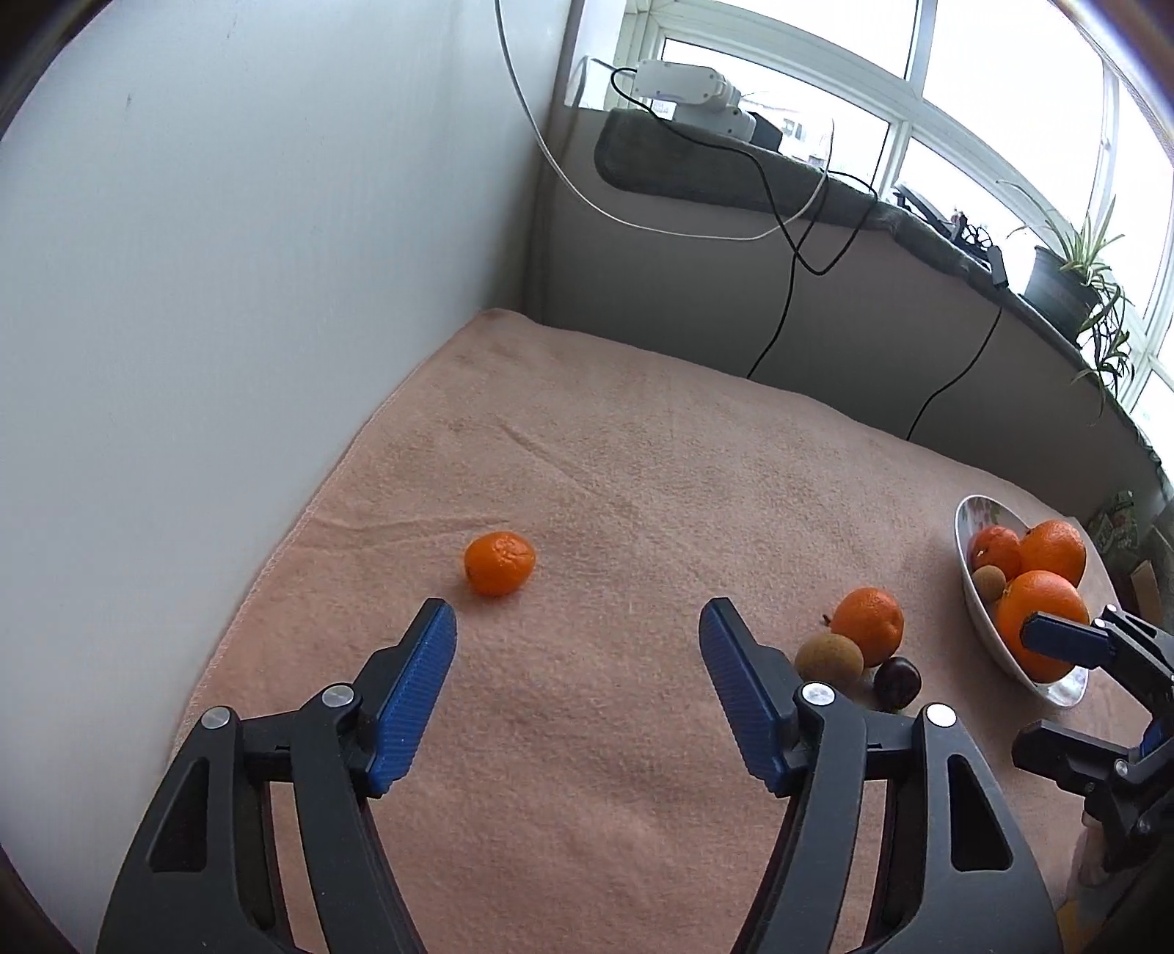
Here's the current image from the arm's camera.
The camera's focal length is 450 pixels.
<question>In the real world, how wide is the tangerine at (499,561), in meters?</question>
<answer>0.027 m.</answer>
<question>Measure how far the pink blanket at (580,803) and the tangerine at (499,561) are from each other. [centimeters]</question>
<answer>9.2 cm.</answer>
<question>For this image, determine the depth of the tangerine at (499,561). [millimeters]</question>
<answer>165 mm.</answer>
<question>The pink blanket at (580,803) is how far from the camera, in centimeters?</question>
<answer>11.9 cm.</answer>
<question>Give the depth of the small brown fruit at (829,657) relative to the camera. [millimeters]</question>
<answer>151 mm.</answer>
